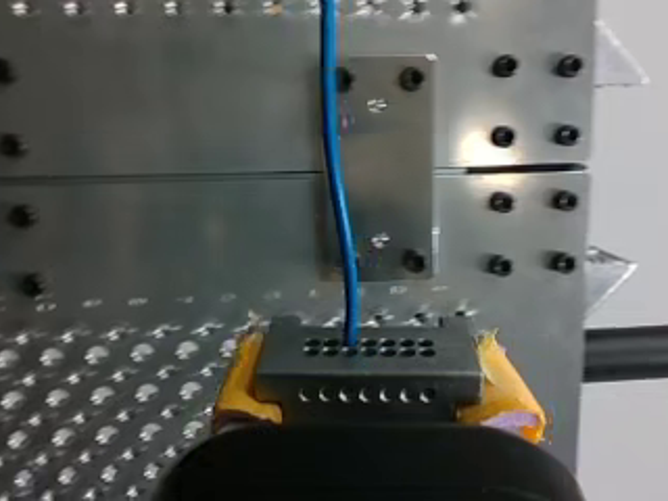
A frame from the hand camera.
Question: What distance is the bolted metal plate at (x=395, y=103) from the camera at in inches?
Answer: In camera coordinates, the bolted metal plate at (x=395, y=103) has a depth of 10.8 inches.

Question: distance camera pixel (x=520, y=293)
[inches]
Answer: In this image, the depth of pixel (x=520, y=293) is roughly 11.8 inches.

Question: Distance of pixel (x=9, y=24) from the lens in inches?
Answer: The distance from the camera to pixel (x=9, y=24) is 10.4 inches.

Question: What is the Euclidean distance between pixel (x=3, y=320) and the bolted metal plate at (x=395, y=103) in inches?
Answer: The distance of pixel (x=3, y=320) from the bolted metal plate at (x=395, y=103) is about 7.8 inches.

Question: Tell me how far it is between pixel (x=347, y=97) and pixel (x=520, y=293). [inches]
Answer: Going straight from pixel (x=347, y=97) to pixel (x=520, y=293) covers 4.9 inches.

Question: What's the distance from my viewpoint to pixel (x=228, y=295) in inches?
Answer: The estimated depth of pixel (x=228, y=295) from the camera is 11.5 inches.

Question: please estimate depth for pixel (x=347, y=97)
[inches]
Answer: The estimated depth of pixel (x=347, y=97) from the camera is 10.8 inches.

